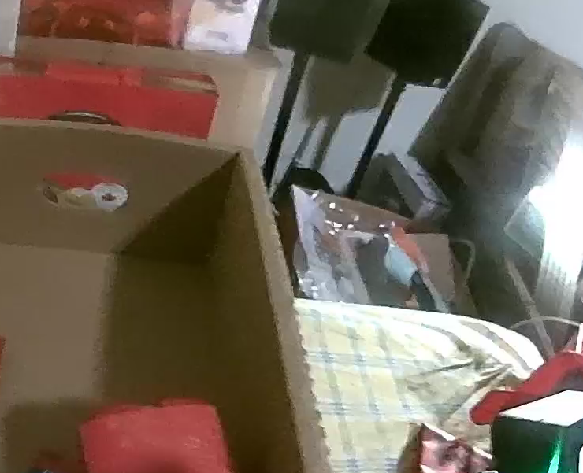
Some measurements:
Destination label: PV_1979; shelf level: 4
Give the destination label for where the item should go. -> PV_1979
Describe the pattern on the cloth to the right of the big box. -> It has a plaid pattern of thin lines on a pale yellow background.
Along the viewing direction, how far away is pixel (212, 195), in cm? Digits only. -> 35.6
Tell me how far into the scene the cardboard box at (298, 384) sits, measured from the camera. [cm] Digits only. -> 18.4
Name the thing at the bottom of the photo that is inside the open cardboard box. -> a red item
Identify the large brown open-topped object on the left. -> a cardboard box
